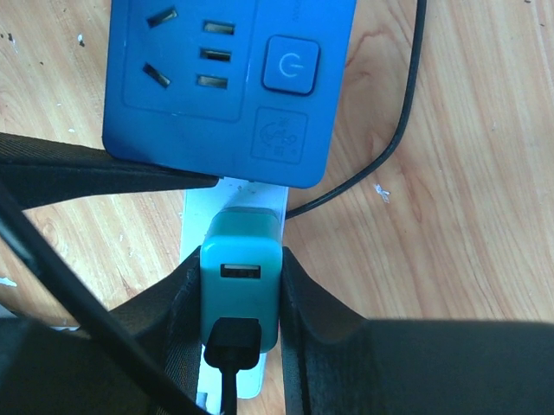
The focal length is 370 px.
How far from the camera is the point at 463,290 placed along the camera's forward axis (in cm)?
18.5

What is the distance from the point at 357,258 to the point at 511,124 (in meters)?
0.090

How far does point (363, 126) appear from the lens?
0.569 ft

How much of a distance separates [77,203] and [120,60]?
143 millimetres

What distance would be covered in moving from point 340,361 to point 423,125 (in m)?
0.149

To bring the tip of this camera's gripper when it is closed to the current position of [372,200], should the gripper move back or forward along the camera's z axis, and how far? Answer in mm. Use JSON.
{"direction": "forward", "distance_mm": 32}

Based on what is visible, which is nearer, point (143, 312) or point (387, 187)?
point (143, 312)

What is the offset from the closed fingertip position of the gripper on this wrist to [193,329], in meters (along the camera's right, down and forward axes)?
(-0.010, 0.015, -0.046)

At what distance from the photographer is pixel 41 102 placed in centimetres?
19.5

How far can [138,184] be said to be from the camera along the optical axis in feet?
0.309

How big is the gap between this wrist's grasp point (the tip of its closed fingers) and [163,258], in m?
0.078

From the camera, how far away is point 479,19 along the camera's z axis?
0.156 m

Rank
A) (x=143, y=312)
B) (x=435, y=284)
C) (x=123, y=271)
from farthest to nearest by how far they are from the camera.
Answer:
(x=123, y=271), (x=435, y=284), (x=143, y=312)

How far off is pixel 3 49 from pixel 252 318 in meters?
0.198

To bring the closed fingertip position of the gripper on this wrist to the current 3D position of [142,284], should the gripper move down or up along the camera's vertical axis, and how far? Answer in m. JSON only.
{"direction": "down", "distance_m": 0.026}

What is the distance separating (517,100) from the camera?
0.161 metres

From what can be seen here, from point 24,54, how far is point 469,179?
0.233 meters

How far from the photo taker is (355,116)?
0.173 meters

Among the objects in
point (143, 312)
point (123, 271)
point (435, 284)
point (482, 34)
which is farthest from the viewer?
point (123, 271)

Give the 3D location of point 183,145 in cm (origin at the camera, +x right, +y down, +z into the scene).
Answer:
(-2.4, -1.6, 9.4)

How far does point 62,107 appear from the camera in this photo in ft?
0.637

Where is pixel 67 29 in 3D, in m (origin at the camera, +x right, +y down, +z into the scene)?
(-0.107, -0.091, 0.183)

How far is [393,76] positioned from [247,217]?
0.093 metres

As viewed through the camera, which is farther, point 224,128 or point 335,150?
point 335,150

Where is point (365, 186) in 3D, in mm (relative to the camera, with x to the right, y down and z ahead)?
(42, -10, 180)

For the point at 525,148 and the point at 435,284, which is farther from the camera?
the point at 435,284

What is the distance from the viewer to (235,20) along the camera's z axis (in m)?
0.087
